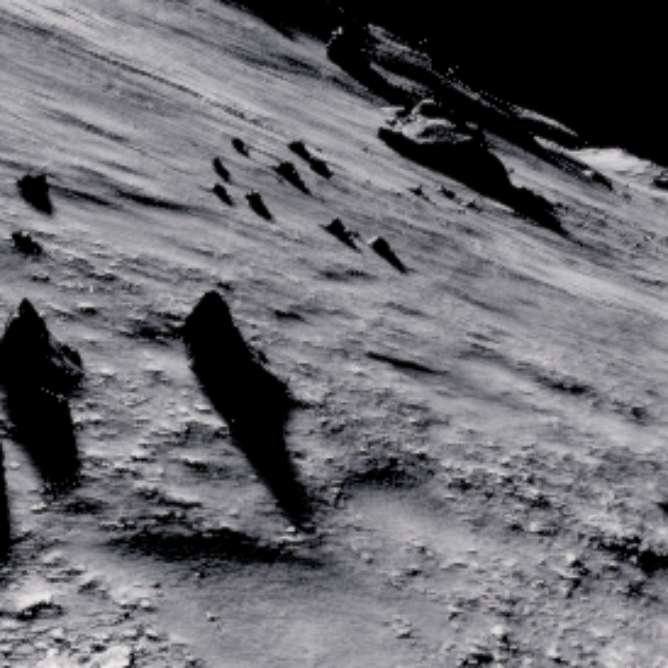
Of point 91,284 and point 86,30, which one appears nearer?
point 91,284

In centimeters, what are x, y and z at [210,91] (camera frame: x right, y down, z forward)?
(-335, -696, 2318)

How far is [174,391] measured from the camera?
5.63 meters

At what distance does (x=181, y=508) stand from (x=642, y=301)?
58.5ft

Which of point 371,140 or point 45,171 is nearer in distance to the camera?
point 45,171

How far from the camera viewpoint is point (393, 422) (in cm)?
648

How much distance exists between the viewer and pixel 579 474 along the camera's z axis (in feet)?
22.7

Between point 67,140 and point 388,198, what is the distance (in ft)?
27.9

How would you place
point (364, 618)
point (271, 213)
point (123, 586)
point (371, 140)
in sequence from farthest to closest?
point (371, 140)
point (271, 213)
point (364, 618)
point (123, 586)

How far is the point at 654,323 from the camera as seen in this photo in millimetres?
16745

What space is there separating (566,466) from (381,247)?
6.06m

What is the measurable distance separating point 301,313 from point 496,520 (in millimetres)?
3386

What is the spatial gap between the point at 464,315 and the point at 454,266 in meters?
3.02

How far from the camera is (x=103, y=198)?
30.1ft

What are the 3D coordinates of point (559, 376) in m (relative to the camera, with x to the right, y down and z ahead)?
(2.92, 0.55, 9.70)

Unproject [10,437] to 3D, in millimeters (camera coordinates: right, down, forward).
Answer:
(-1663, 546, 4495)

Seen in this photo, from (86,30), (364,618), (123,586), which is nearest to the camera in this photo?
(123,586)

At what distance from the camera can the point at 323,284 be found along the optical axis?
9.45 m

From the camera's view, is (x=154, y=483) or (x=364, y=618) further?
(x=154, y=483)

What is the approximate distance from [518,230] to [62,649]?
74.4 feet

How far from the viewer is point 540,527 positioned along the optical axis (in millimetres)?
5679

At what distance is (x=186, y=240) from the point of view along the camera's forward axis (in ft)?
29.4

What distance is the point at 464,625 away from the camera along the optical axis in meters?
4.29
